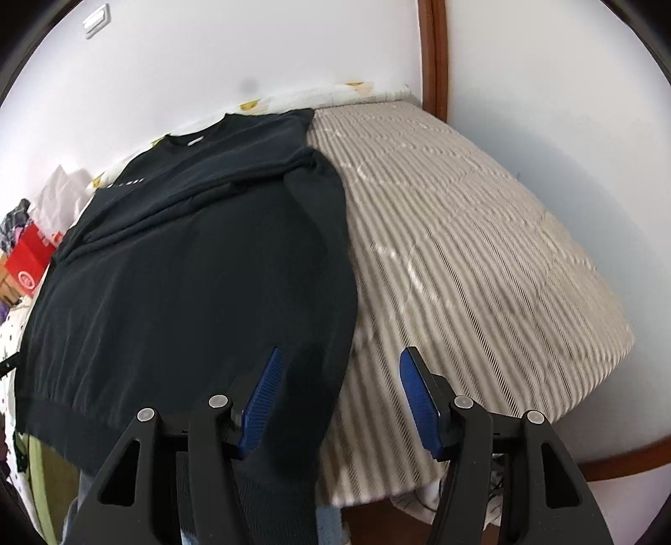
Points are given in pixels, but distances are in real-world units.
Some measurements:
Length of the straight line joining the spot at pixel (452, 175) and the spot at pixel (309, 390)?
26.6 cm
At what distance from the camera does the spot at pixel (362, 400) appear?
13.3 cm
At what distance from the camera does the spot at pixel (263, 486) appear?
10.2 cm
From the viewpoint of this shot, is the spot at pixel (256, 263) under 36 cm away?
yep
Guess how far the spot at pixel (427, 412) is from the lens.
7.5 cm
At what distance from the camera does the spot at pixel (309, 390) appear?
13.6 cm
